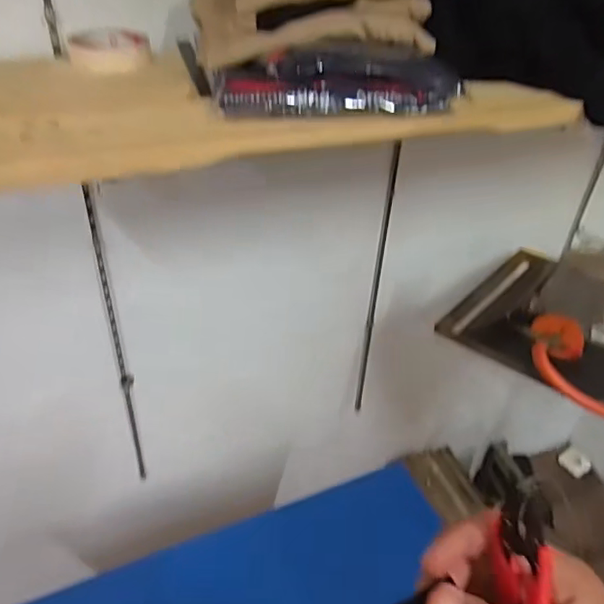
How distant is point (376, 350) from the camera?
1.264m

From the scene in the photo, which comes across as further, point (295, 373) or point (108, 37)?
point (295, 373)

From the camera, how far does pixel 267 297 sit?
1142mm

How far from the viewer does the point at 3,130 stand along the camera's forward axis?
464 mm

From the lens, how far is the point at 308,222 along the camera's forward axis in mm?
1058

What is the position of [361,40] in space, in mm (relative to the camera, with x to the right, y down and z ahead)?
(62, -270, 586)

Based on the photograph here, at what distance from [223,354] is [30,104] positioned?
74.0 centimetres

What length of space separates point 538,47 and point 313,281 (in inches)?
24.09

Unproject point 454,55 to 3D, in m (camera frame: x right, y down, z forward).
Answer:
(0.164, -0.264, 0.608)

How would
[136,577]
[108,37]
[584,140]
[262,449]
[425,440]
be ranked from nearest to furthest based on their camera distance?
[108,37] < [136,577] < [584,140] < [262,449] < [425,440]

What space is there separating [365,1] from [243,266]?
1.974ft

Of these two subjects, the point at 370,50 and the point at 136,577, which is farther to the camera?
the point at 136,577

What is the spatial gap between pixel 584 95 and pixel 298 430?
37.06 inches

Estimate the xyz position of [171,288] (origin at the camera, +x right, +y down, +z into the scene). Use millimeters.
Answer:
(-245, -25, 1066)

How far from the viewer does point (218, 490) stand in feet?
4.435

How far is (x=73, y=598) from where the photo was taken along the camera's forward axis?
80.8 centimetres

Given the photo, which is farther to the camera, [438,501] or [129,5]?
[438,501]

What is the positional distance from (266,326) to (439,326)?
0.372 meters

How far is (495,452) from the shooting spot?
4.292ft

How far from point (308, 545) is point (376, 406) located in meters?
0.493

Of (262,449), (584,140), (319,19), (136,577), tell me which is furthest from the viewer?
(262,449)

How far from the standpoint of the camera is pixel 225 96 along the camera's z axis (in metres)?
0.522

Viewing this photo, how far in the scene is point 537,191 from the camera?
1261mm
